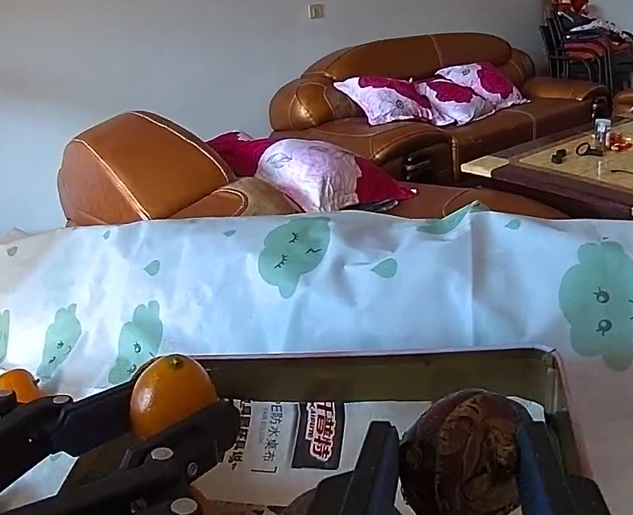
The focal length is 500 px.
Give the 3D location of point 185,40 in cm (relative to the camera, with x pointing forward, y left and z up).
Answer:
(233.2, 73.0, 110.2)

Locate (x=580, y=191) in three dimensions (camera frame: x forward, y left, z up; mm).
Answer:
(1284, -753, 208)

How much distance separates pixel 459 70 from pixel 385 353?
2959 millimetres

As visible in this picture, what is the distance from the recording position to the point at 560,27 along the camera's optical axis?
3.356 meters

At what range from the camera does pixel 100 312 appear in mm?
351

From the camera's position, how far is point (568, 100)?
9.406ft

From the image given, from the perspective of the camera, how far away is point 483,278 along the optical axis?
24.2 cm

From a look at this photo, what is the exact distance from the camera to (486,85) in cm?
274.4

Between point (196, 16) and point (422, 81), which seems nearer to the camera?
point (196, 16)

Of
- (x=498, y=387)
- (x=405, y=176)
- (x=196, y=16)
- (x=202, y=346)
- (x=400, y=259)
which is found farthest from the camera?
(x=196, y=16)

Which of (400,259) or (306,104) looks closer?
(400,259)

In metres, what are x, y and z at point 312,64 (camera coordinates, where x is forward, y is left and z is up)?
(2.780, 0.076, 1.128)

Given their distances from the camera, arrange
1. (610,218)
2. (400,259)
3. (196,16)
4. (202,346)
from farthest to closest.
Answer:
(196,16)
(610,218)
(202,346)
(400,259)

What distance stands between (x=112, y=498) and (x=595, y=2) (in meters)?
4.683

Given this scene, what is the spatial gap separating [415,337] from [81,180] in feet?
5.025

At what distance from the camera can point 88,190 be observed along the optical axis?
4.782 ft

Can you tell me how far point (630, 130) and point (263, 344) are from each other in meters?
2.068

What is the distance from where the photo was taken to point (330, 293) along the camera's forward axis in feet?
0.880

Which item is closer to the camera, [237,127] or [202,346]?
[202,346]

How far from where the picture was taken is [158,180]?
4.002 feet

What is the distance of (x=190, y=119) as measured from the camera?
97.40 inches

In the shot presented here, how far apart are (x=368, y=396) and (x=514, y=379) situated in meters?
0.068

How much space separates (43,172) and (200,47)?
99.1 cm
